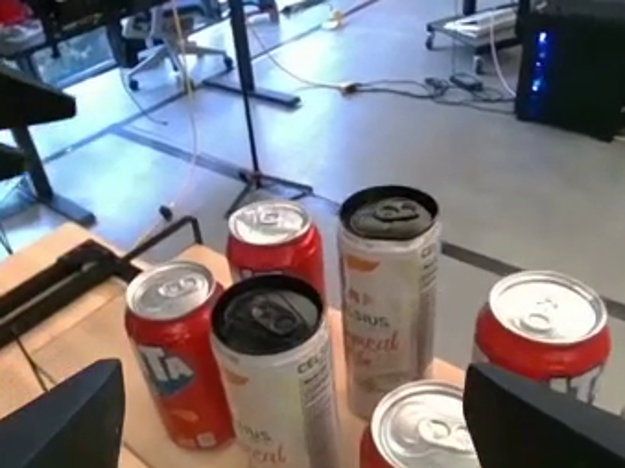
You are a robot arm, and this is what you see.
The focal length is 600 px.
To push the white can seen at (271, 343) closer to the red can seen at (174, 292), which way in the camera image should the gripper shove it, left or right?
left
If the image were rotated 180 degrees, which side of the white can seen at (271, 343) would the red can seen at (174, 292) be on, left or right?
right
